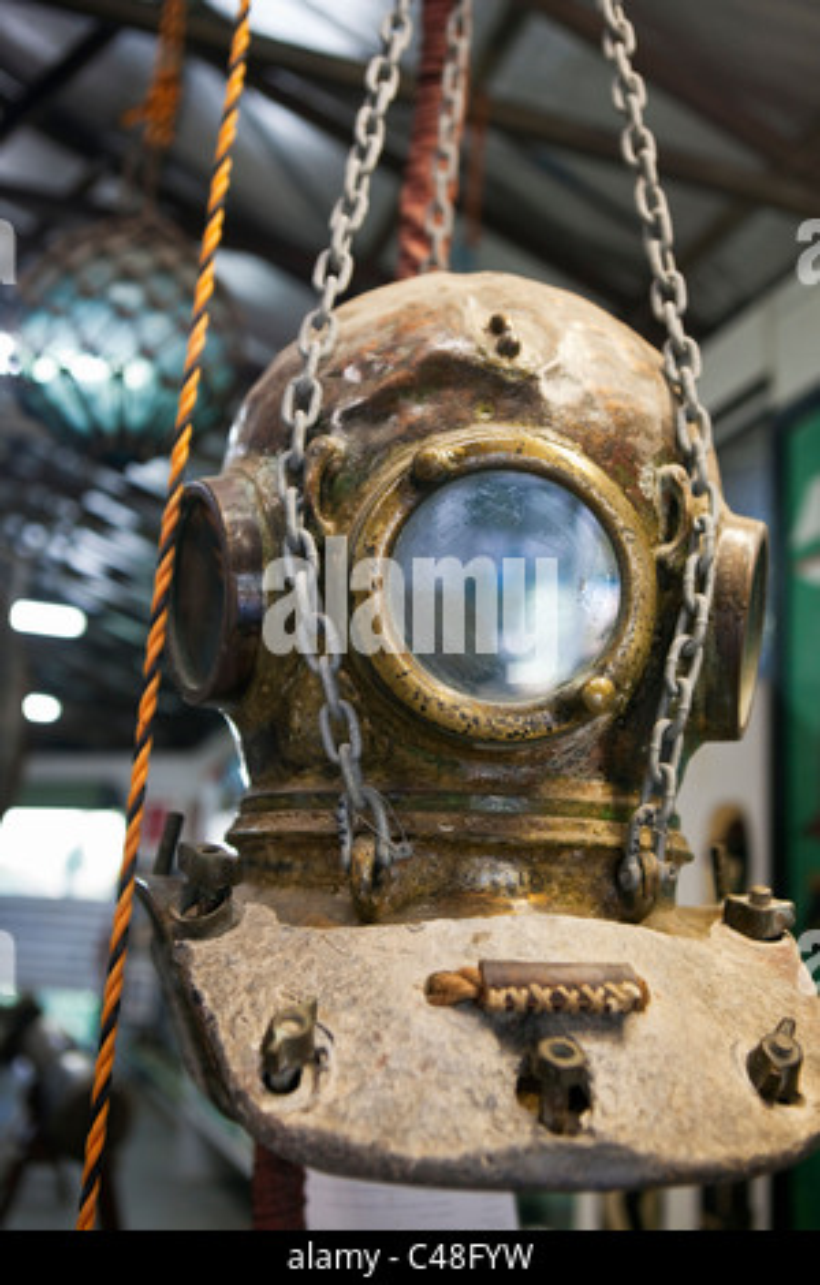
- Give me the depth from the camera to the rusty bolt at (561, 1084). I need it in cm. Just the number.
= 87.6
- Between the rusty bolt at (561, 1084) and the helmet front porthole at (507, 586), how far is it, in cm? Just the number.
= 28.1
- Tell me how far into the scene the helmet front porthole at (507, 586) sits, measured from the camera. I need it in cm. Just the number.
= 101.3
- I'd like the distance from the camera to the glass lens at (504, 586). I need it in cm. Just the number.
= 101.3
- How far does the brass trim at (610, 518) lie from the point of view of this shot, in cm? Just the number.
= 102.0
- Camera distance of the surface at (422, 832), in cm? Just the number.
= 99.9
